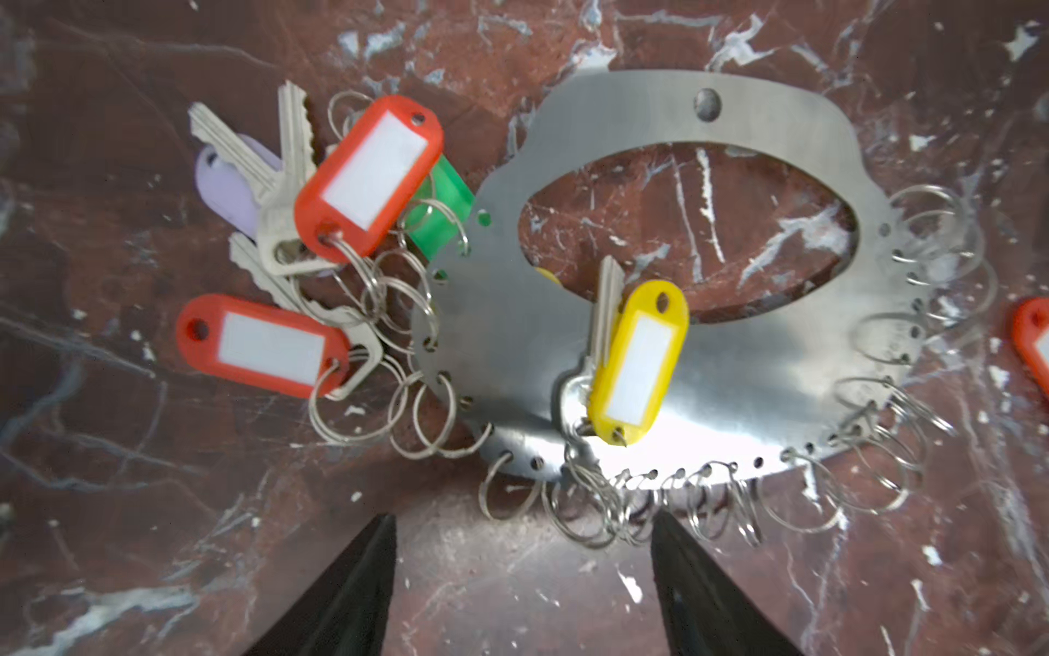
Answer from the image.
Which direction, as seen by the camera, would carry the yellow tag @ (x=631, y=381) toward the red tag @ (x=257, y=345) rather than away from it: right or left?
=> Left.
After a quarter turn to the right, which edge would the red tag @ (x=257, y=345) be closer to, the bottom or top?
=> Top.
